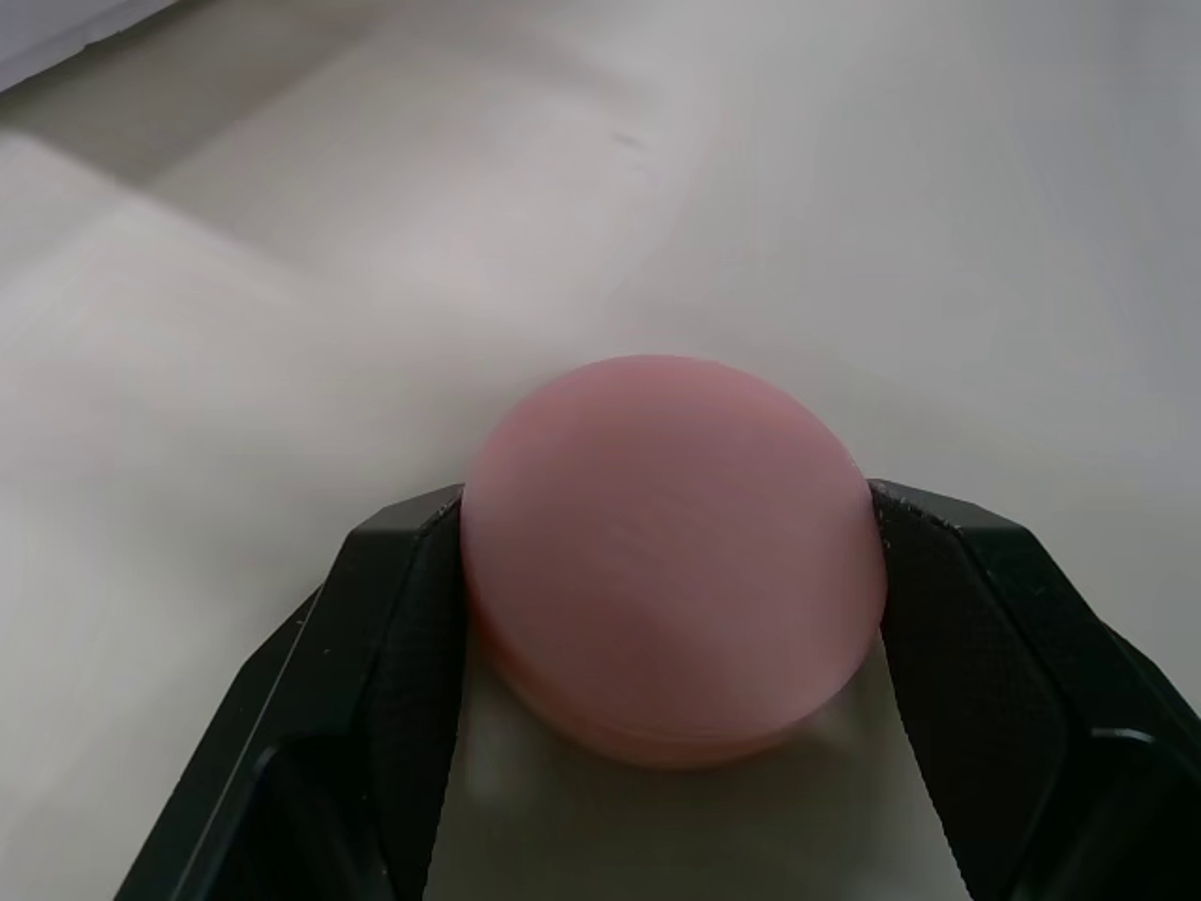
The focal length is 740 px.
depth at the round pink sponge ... 8.0 centimeters
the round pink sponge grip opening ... 4.8 centimeters
